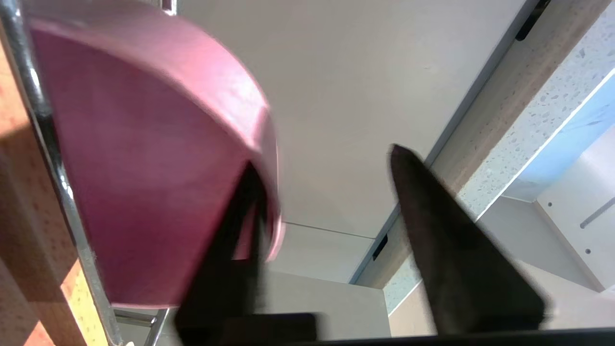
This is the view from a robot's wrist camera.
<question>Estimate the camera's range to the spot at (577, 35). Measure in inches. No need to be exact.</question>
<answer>8 inches</answer>
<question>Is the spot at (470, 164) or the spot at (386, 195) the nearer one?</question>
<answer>The spot at (470, 164)</answer>
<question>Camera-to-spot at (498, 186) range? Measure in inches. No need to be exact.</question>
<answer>11 inches</answer>
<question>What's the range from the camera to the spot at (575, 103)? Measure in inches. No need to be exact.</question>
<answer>9 inches</answer>
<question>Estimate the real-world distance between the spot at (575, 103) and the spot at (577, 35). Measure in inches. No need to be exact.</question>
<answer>2 inches</answer>
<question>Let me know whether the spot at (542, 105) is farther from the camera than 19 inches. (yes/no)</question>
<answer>No</answer>
